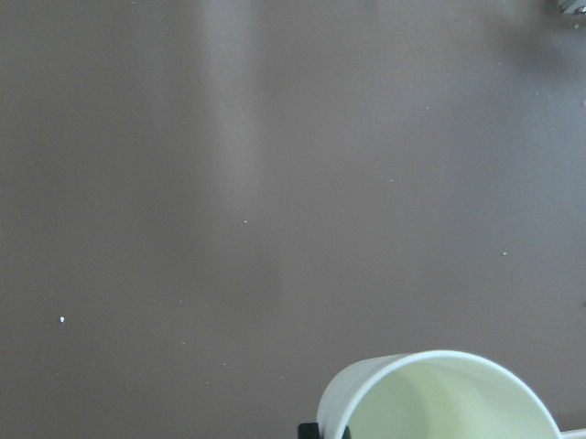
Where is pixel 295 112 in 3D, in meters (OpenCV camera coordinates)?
(0.001, -0.082, 0.320)

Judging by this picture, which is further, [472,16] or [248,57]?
[472,16]

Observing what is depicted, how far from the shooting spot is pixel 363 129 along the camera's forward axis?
0.324m

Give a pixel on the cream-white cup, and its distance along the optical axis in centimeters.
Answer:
(440, 398), 21.3 centimeters

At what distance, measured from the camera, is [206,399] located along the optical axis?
0.922 feet

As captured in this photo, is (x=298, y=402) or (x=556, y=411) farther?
(x=556, y=411)

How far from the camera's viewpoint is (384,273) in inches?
12.16

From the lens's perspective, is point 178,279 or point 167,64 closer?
point 178,279

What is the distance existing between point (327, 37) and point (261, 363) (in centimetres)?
24.9

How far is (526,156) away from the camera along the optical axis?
0.338m

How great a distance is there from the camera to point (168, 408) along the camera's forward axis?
277mm

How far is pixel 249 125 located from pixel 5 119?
0.553 feet

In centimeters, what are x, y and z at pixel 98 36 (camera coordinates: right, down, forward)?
(-14.2, -13.6, 31.0)

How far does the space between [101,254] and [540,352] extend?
32.3cm

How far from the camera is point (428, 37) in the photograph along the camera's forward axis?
0.344 metres

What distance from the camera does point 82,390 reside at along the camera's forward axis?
27.3 centimetres

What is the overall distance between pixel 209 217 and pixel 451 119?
202 mm

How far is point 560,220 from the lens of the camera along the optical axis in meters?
0.333
